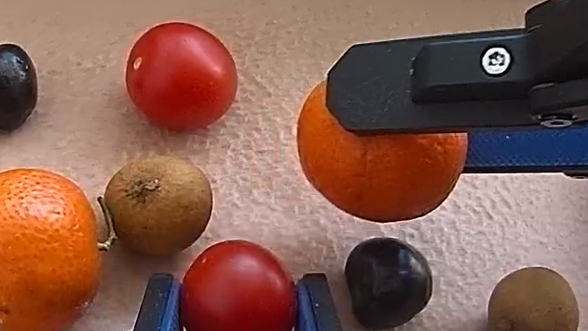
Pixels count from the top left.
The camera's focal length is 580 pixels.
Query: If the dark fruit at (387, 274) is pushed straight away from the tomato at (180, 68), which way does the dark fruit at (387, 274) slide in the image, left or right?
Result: Right
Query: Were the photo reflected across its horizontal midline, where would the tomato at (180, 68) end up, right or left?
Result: Left
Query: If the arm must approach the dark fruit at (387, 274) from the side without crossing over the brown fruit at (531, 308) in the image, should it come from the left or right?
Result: Left
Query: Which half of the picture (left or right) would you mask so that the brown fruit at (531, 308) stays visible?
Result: Left
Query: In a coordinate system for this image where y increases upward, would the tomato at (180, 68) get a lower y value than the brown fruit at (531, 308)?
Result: No
